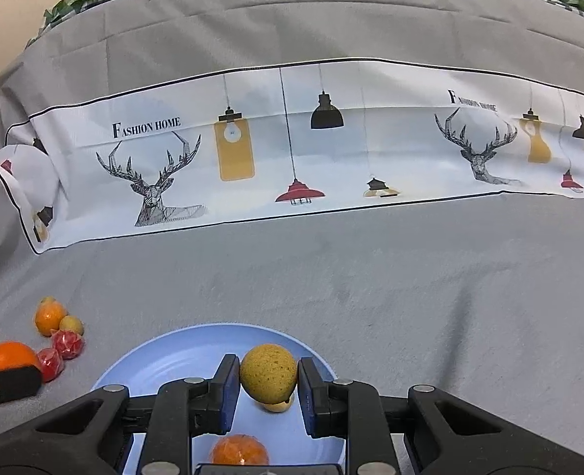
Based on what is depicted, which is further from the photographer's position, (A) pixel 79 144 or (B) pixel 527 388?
(A) pixel 79 144

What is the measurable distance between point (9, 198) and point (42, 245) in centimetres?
11.2

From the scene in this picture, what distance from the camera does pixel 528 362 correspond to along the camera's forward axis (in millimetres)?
264

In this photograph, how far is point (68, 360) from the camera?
307 mm

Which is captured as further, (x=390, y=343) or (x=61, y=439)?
(x=390, y=343)

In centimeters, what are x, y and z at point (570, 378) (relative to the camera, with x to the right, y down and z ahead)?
(25.1, 11.5, 23.9)

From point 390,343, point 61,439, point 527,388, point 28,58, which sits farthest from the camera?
point 28,58

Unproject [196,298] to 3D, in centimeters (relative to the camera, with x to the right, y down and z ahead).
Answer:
(-10.6, 6.7, 39.2)

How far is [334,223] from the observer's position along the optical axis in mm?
522

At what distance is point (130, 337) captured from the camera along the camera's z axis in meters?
0.338

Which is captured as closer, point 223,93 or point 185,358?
point 185,358

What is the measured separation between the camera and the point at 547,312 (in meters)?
0.318

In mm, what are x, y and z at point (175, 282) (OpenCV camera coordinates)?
(-140, 52, 423)

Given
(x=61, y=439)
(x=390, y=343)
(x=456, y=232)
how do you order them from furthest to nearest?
1. (x=456, y=232)
2. (x=390, y=343)
3. (x=61, y=439)

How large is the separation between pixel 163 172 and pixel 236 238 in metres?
0.235

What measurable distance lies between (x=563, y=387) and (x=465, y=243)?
0.248 m

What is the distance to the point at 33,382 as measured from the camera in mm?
149

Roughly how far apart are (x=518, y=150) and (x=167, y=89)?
0.688 m

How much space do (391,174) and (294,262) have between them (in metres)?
0.307

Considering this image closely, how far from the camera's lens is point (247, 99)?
61.6cm

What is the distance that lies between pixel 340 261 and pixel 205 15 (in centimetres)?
50.4

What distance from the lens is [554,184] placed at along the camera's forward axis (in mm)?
641

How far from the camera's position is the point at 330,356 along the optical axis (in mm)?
305
